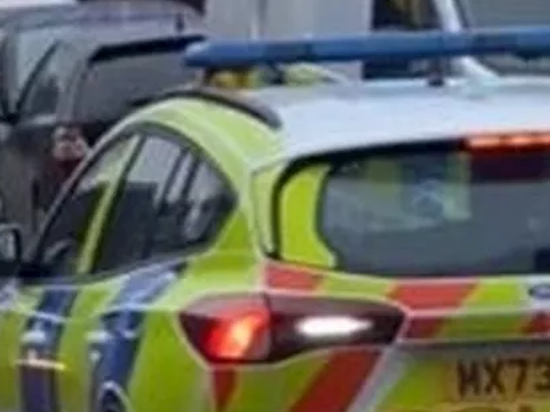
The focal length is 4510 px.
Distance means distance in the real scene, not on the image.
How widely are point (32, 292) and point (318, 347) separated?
2243 mm

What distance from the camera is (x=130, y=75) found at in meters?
25.6

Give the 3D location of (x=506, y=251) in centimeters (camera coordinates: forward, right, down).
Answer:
(1086, 56, 11)

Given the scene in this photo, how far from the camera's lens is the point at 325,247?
1092cm

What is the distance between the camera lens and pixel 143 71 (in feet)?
84.4

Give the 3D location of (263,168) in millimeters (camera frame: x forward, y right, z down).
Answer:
(11133, -28, -92)

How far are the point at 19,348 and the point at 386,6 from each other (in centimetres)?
759

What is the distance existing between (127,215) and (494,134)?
1.55 m

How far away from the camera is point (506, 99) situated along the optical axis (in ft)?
37.6

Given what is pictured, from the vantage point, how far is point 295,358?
10.7 meters

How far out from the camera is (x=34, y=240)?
13.5m

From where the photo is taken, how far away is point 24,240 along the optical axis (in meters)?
13.6

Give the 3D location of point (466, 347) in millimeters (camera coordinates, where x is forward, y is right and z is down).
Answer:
(10693, 453, 335)

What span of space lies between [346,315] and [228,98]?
57.3 inches

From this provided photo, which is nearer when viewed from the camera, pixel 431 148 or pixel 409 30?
pixel 431 148

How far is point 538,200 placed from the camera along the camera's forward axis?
1101 centimetres

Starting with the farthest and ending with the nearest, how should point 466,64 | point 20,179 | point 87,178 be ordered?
point 20,179
point 466,64
point 87,178

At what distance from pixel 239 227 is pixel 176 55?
1482 cm

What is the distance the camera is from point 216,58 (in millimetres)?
12400

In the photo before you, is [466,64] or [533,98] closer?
[533,98]

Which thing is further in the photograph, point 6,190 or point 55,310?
point 6,190

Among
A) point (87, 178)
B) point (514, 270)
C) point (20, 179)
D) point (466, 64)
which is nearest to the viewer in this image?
point (514, 270)

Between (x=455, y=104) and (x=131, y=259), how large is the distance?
1100mm
